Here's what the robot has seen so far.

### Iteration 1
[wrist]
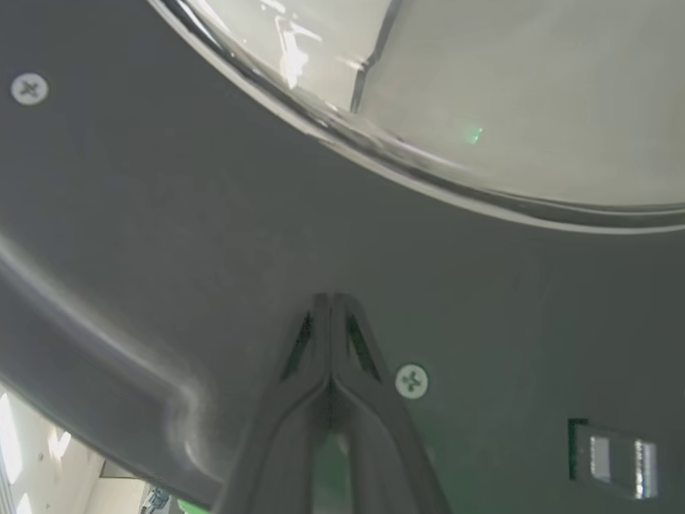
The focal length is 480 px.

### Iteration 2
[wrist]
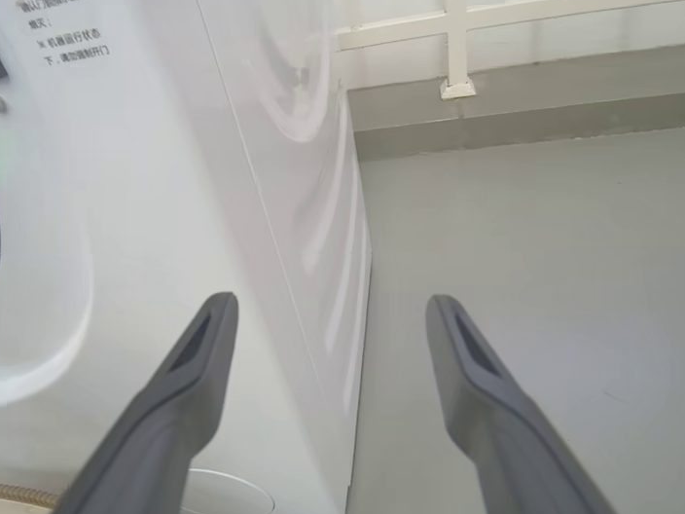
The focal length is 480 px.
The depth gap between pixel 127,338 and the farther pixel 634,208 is 457 mm.
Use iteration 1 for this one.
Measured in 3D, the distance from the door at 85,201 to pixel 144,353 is 36 mm.
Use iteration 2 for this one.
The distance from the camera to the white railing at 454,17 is 865 mm.
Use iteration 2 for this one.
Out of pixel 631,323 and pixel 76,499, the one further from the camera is pixel 631,323.
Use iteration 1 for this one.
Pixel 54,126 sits 102 mm from the camera.
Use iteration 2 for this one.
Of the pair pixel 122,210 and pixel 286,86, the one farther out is pixel 286,86.
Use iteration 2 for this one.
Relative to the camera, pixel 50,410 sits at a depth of 348 mm.
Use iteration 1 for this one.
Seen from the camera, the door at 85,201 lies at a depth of 101 mm.
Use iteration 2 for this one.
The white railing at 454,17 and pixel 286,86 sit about 677 mm from each other.
